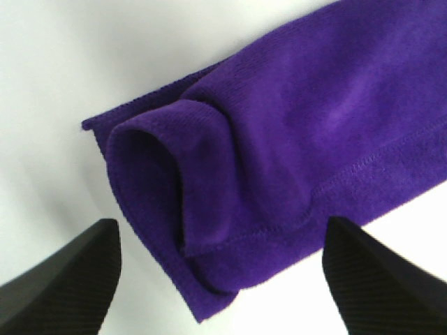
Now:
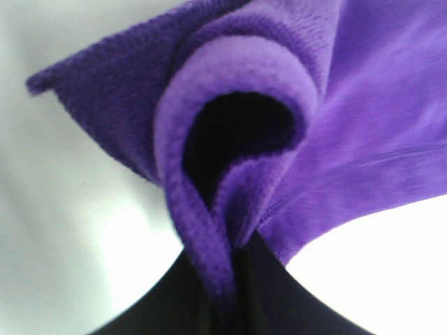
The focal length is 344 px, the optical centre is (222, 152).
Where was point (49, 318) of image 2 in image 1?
out of view
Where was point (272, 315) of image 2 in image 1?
on the gripper
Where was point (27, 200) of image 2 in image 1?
out of view
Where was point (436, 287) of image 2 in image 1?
out of view
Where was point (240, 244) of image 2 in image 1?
on the gripper
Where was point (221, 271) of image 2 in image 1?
on the gripper
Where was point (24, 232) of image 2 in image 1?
out of view
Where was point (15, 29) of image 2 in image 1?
out of view
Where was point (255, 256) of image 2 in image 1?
on the gripper
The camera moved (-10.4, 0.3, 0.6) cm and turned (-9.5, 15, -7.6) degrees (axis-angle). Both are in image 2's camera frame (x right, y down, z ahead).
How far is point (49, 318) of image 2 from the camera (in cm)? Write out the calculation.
In image 1: out of view, so can't triangulate
Depth ≈ 15.1 cm
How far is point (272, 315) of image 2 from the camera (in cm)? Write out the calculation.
In image 1: it moves with the camera, so can't triangulate
Depth ≈ 6.5 cm
